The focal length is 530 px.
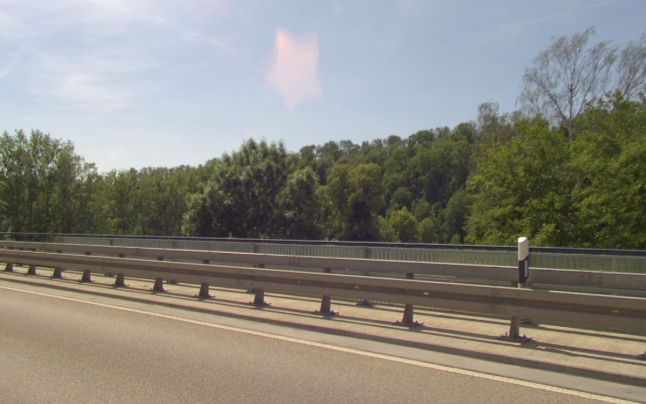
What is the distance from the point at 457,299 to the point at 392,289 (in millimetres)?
853

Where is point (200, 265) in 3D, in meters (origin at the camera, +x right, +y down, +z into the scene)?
(-2.56, 1.28, 10.89)

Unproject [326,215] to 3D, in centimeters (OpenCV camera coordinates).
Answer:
(14, 95, 3714)

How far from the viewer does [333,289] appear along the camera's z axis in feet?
24.3

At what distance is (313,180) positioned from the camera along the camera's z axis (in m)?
34.6

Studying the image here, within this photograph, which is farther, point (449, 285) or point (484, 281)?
point (484, 281)

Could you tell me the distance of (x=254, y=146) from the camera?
123 feet

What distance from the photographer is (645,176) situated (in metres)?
20.8

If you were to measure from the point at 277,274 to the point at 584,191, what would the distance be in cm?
2119

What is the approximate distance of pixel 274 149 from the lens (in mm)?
36834

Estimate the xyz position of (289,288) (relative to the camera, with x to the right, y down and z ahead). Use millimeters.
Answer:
(-505, 1243, 7854)

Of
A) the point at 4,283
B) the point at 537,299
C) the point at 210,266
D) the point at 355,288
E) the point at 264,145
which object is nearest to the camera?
the point at 537,299

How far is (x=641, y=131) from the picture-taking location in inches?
841

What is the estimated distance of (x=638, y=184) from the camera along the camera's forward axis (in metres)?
20.5

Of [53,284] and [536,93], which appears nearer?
[53,284]

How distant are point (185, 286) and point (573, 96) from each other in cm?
3185

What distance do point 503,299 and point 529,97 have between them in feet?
119

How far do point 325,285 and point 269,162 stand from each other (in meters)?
27.8

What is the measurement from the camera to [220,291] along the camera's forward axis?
10.2 metres

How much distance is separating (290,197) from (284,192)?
0.50m

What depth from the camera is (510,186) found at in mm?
23768

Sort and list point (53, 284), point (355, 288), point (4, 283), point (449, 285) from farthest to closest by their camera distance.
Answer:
1. point (4, 283)
2. point (53, 284)
3. point (355, 288)
4. point (449, 285)

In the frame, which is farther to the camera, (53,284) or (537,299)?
(53,284)
